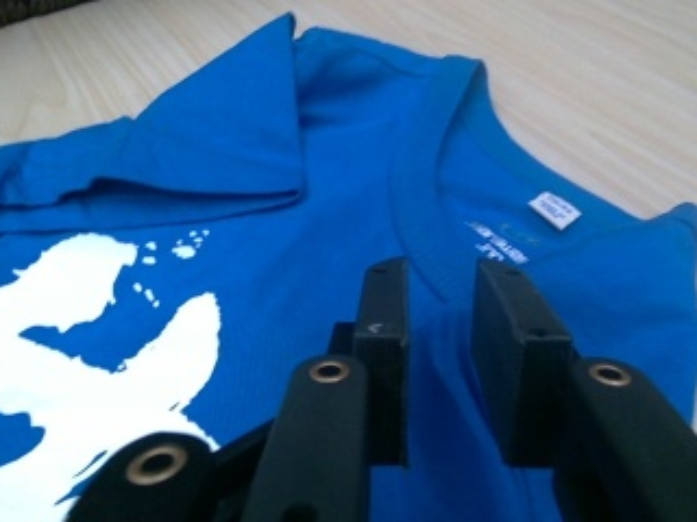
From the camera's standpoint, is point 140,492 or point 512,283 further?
point 512,283

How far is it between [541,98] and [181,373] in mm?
180

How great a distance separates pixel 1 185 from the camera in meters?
0.175

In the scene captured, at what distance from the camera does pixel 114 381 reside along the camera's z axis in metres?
0.137

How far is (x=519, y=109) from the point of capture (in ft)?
0.651

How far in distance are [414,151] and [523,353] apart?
0.394 feet

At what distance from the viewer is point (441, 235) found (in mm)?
156

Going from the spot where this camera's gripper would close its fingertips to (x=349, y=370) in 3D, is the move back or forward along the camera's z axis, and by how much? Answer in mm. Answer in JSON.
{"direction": "back", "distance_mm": 42}

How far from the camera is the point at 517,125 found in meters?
0.193

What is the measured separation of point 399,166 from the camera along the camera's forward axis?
0.174 metres

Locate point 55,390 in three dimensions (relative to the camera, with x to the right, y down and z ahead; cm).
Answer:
(-8.0, 3.5, 13.7)

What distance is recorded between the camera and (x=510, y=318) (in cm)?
7.8

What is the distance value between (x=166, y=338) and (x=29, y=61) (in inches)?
6.98

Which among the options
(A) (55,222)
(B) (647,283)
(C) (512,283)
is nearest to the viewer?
(C) (512,283)

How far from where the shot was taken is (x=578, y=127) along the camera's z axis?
0.190 meters

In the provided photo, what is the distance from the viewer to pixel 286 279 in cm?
15.1

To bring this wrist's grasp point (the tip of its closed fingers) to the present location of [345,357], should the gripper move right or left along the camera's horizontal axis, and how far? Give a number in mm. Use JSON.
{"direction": "left", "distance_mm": 20}

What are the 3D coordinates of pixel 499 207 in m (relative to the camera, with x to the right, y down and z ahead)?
(0.054, -0.019, 0.163)

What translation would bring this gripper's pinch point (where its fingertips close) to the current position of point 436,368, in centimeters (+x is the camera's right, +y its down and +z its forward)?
(0.2, 2.0, 0.4)

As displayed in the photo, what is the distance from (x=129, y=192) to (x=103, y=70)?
0.095 meters

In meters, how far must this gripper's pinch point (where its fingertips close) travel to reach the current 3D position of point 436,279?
0.038

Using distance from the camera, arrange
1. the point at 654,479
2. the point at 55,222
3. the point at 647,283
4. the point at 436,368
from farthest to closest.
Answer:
the point at 55,222
the point at 647,283
the point at 436,368
the point at 654,479

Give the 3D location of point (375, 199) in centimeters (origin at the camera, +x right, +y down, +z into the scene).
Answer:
(1.0, -2.2, 16.7)

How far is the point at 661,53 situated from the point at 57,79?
28.7cm

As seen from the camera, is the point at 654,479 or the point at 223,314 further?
the point at 223,314

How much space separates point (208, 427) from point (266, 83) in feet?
0.417

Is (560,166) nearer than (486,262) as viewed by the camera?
No
